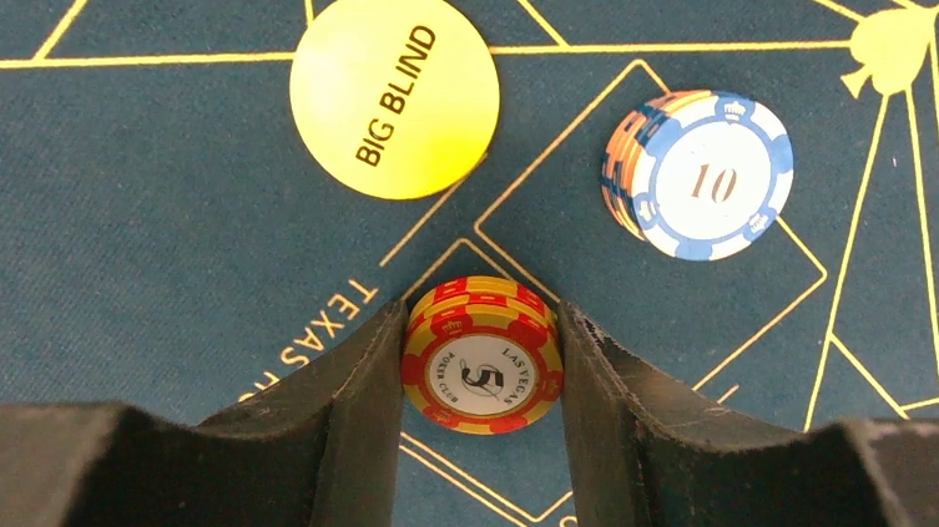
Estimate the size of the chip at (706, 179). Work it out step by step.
Physical span ≈ 3.9 cm
Edges: (635, 215), (788, 139)
Span in the image = √((788 − 635)² + (215 − 139)²) = 171 px
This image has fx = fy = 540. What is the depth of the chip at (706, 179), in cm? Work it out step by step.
Depth = focal length × physical span ÷ span in the image = 540 × 3.9 ÷ 171 = 12.3 cm
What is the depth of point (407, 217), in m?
0.14
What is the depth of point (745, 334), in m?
0.16
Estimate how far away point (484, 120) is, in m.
0.13
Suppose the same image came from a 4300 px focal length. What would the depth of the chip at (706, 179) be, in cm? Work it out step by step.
Depth = focal length × physical span ÷ span in the image = 4300 × 3.9 ÷ 171 = 98.1 cm
